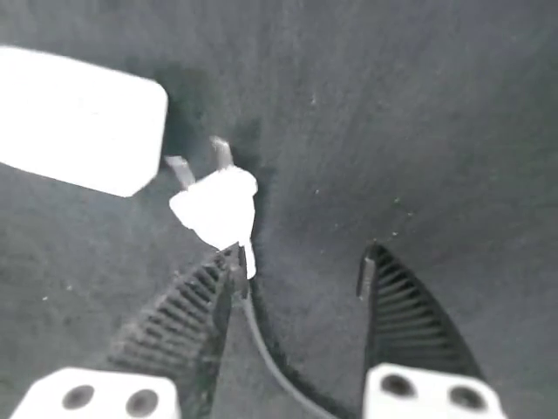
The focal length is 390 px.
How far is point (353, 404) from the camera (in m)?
0.164
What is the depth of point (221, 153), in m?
0.122
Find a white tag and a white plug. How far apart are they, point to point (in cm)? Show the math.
White tag: pixel (82, 124), depth ~ 10.8 cm
White plug: pixel (214, 205), depth ~ 12.7 cm
Difference in the image plane ~ 4.0 cm
Depth difference = 12.7 - 10.8 = 1.9 cm
Distance = sqrt(difference in the image plane**2 + depth difference**2) = sqrt(4.0**2 + 1.9**2) = 4.4 cm
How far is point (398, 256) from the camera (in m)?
0.136
